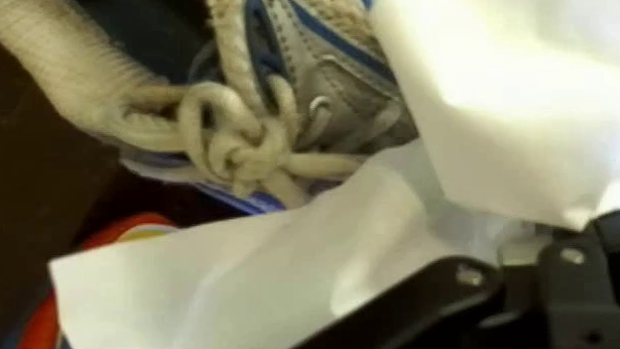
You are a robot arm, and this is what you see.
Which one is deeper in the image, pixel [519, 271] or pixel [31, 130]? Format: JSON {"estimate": "pixel [31, 130]"}
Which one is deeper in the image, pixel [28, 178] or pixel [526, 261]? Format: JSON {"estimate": "pixel [28, 178]"}
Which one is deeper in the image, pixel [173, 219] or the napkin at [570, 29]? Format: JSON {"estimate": "pixel [173, 219]"}
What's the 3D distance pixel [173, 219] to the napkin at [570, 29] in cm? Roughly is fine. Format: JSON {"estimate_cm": 25}
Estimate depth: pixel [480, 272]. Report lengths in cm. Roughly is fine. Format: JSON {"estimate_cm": 12}
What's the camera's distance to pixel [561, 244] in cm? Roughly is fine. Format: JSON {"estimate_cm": 12}
